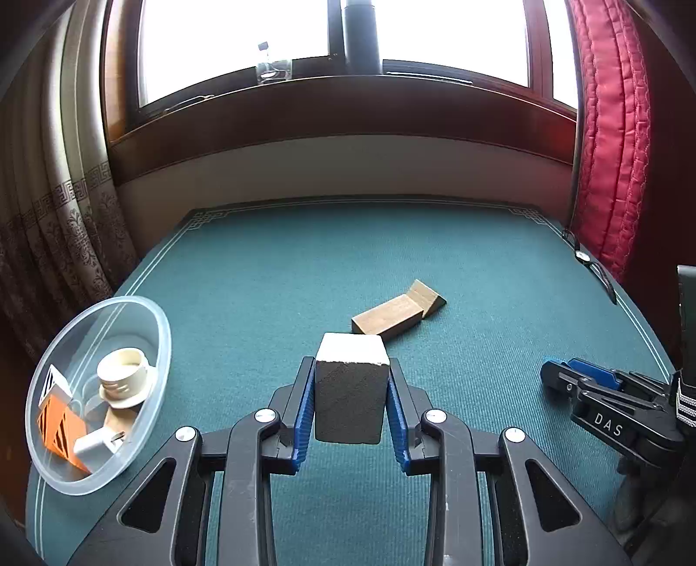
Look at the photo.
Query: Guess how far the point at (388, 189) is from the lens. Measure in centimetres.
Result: 47.9 centimetres
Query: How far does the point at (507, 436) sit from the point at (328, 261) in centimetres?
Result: 28.0 centimetres
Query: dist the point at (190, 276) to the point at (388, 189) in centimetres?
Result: 37.6 centimetres
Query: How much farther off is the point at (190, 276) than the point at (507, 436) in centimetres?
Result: 24.7 centimetres
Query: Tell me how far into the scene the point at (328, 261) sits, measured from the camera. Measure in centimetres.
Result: 31.9 centimetres
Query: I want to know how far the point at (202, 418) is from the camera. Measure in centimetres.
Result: 16.6 centimetres
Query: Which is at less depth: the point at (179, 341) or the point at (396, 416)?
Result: the point at (396, 416)
